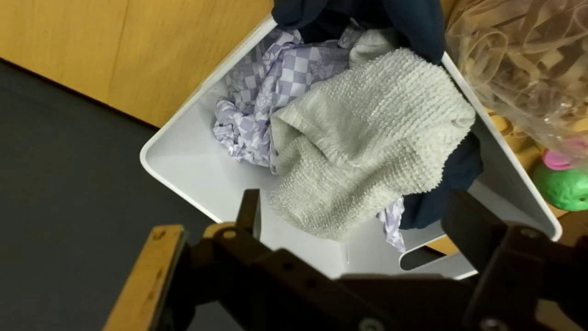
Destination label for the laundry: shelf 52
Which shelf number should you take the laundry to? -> shelf 52
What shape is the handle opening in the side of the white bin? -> It is a long slot with rounded ends.
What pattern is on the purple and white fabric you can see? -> a checkered pattern
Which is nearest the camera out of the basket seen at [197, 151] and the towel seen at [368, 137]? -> the towel
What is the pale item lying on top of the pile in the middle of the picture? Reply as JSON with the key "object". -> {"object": "towel"}
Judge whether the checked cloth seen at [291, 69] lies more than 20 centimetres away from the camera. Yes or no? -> yes
